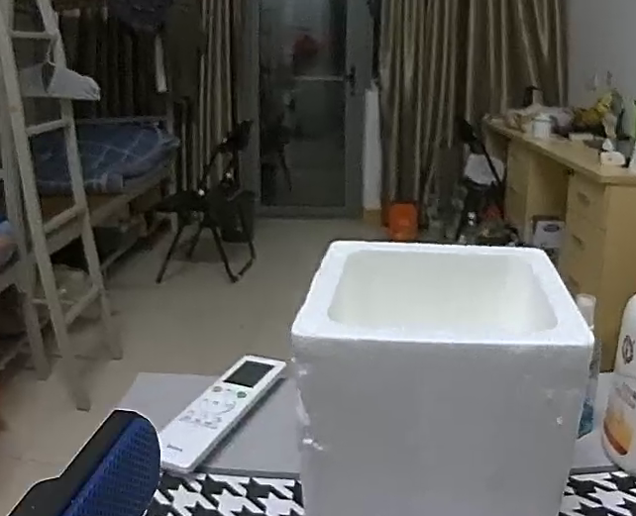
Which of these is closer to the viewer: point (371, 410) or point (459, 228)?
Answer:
point (371, 410)
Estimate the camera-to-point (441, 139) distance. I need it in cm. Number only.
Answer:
378
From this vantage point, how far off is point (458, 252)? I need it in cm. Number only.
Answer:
48
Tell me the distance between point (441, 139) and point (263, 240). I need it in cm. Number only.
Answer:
129
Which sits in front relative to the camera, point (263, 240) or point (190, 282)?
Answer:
point (190, 282)
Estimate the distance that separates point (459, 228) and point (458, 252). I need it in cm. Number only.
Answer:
291
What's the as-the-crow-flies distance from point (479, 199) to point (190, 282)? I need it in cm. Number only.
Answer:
160
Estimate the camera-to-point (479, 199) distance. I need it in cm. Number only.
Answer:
323
